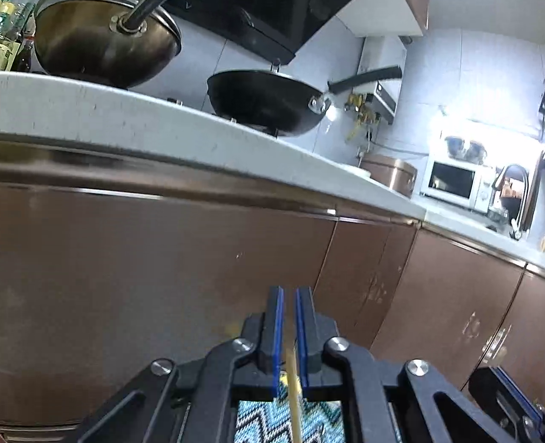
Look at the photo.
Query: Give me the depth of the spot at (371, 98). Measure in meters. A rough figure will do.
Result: 1.16 m
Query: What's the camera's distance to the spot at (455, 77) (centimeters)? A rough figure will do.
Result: 115 cm
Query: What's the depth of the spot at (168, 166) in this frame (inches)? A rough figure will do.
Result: 8 in
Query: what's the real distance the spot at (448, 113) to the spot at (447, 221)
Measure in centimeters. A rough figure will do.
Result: 90 cm
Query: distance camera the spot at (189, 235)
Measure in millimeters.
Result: 250 mm
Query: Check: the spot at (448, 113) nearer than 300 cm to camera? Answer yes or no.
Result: yes
